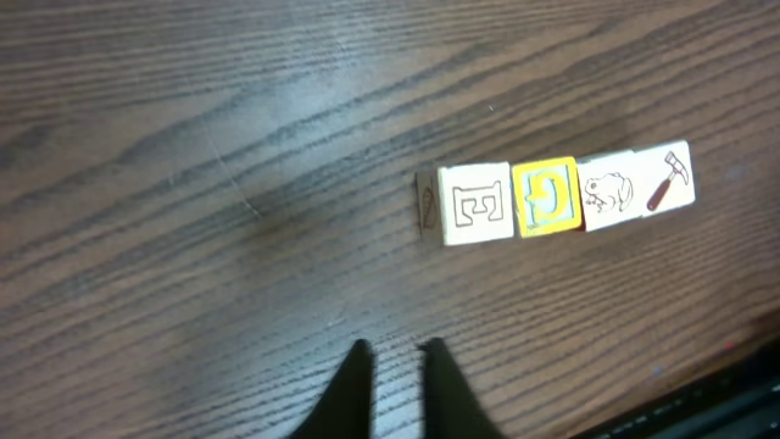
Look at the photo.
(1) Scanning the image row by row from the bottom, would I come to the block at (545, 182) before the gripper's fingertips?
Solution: no
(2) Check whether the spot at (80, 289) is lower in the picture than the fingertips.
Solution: no
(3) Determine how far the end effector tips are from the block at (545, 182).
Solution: 10.1 centimeters
